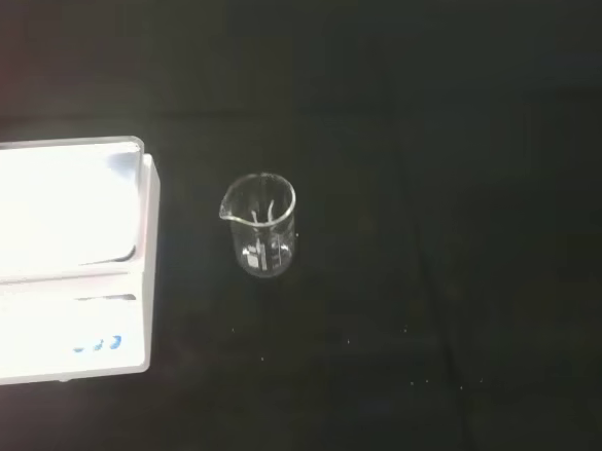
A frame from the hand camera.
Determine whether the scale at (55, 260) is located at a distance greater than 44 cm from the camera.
yes
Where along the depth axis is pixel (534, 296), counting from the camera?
about 64.8 cm
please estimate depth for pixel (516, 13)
about 92.5 cm
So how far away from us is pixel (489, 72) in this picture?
about 85.1 cm
